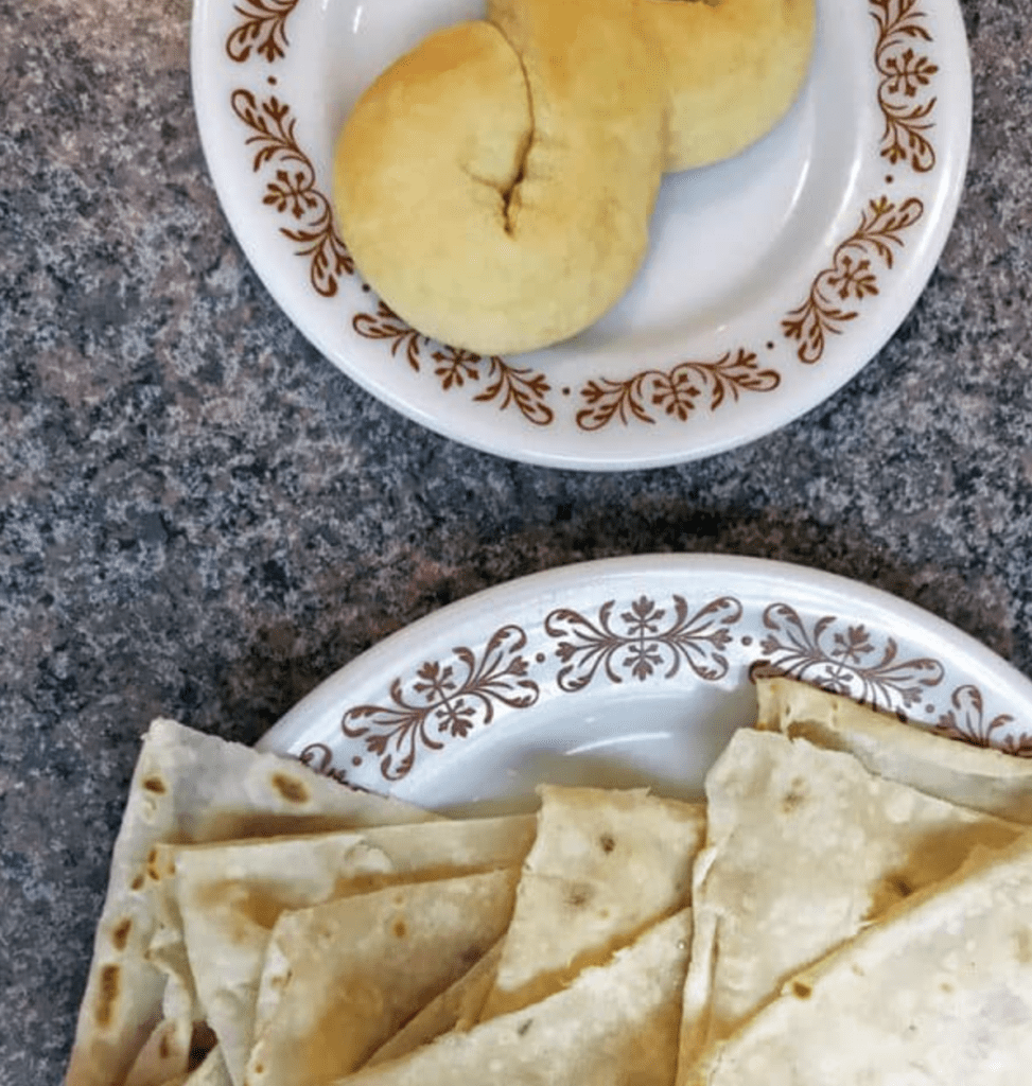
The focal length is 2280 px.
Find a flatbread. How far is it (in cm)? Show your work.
Location: (803, 869)
Opposite edges: (679, 1078), (901, 784)
Apparent size = √((901 - 679)² + (1078 - 784)²) = 368 px
Physical size ≈ 8.5 cm
Distance from the camera = focal length · physical size / apparent size = 2280 · 8.5 / 368 = 52.7 cm
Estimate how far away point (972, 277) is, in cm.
56.9
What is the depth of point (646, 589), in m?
0.535
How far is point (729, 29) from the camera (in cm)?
51.7
